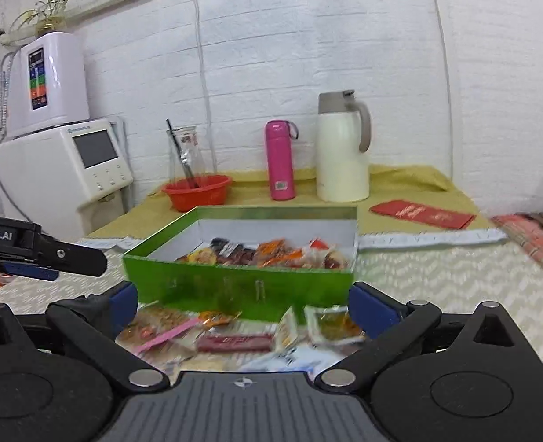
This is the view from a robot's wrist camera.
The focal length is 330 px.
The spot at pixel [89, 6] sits 76.1 cm from the camera.
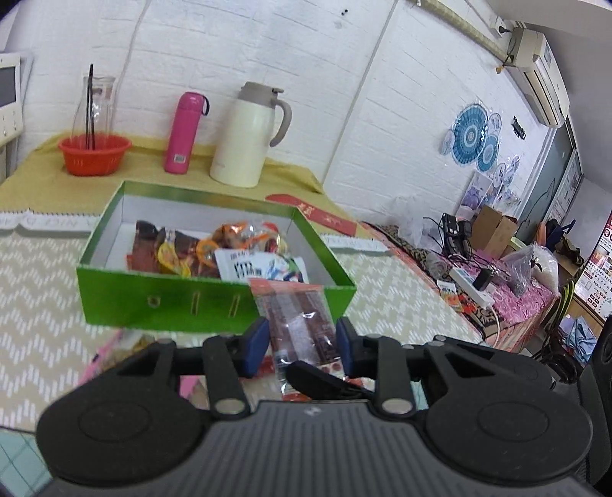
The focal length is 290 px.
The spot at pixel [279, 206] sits 44.3 cm from the camera.
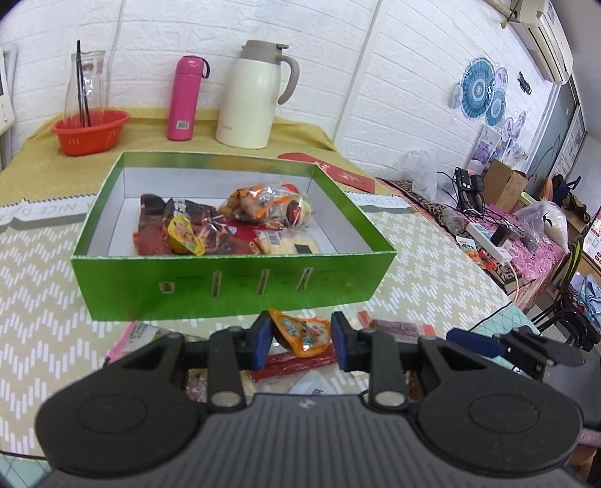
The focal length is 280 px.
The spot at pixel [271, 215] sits 31.6 cm from the camera.
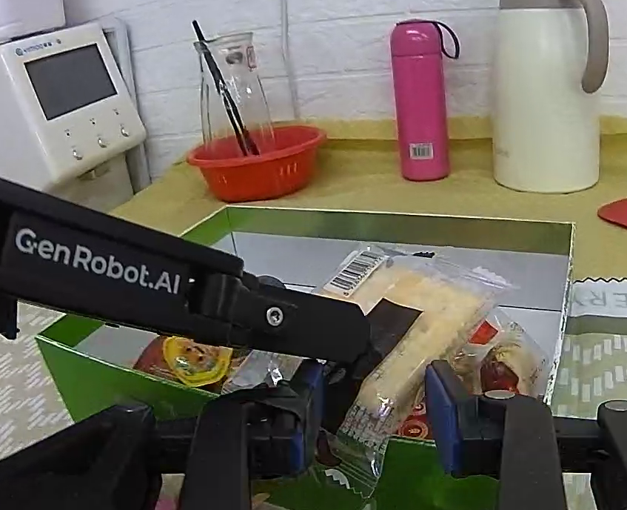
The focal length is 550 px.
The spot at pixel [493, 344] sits 28.3 cm from the camera.
